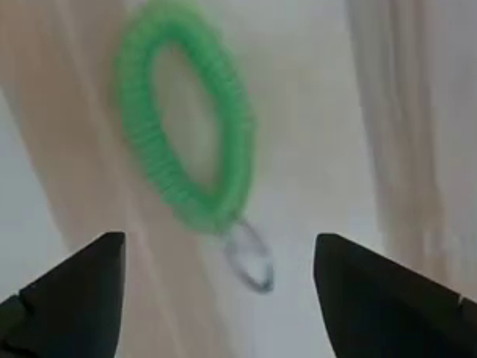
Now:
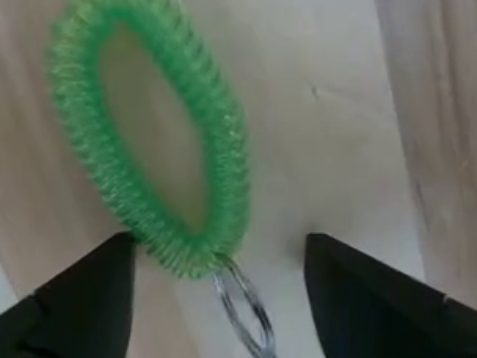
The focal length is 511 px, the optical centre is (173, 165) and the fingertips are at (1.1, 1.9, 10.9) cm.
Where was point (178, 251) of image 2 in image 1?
[198, 213]
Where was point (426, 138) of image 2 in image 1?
[380, 122]
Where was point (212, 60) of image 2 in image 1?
[235, 69]
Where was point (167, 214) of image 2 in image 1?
[191, 185]
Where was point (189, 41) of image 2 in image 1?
[220, 54]
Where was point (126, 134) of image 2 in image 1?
[165, 122]
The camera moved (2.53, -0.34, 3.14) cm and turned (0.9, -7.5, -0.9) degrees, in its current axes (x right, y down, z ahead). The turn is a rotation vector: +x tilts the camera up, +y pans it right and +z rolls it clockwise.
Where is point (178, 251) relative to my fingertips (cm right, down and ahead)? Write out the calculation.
In image 1: (198, 213)
Lens distortion: small
With the camera's turn undone = (198, 213) rotated by (-0.9, 7.5, 0.9) degrees = (265, 223)
Shift in x = 265 − 178 = 87 px
Pixels from centre = 265 − 173 = 92 px
Depth = (focal length × move right − pixels from centre × move ahead) / shift = (511 × 2.53 − 92 × 3.14) / 87 = (1292.83 − 288.88) / 87 = 1003.95 / 87 = 11.5 cm
Right of the camera = (x − centre x) × depth / focal length = (178 − 173) × 11.5 / 511 = 0.1 cm
Down from the camera = (y − centre y) × depth / focal length = (251 − 165) × 11.5 / 511 = 1.9 cm
From the fingertips = (right, down, depth) − fingertips = (0.1, 1.9, 11.5) − (1.1, 1.9, 10.9) = (-1.0, 0.0, 0.6) cm
Would closing now pinch that exact spot? maybe
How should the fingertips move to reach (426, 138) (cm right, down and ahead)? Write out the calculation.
In image 1: (380, 122)
Lens distortion: small
With the camera's turn undone = (380, 122) rotated by (-0.9, 7.5, 0.9) degrees = (463, 132)
Shift in x = 463 − 426 = 37 px
Pixels from centre = 463 − 173 = 290 px
Depth = (focal length × move right − pixels from centre × move ahead) / shift = (511 × 2.53 − 290 × 3.14) / 37 = (1292.83 − 910.6) / 37 = 382.23 / 37 = 10.3 cm
Right of the camera = (x − centre x) × depth / focal length = (426 − 173) × 10.3 / 511 = 5.1 cm
Down from the camera = (y − centre y) × depth / focal length = (138 − 165) × 10.3 / 511 = -0.5 cm
From the fingertips = (right, down, depth) − fingertips = (5.1, -0.5, 10.3) − (1.1, 1.9, 10.9) = (4.0, -2.4, -0.6) cm
Would closing now pinch that exact spot? no
